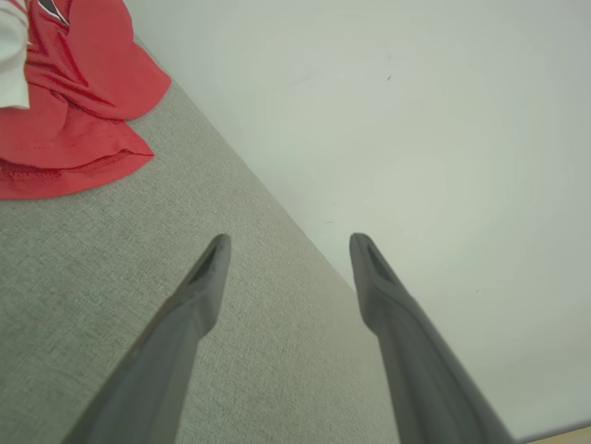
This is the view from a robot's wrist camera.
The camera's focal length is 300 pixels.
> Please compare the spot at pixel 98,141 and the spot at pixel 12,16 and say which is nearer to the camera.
spot at pixel 12,16
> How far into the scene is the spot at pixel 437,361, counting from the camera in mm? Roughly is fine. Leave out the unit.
63
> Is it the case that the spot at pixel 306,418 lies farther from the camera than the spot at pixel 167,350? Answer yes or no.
yes
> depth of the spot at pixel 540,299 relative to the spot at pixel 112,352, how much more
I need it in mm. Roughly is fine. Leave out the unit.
622
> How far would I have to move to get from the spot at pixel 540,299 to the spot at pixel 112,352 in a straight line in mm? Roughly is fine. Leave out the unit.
984
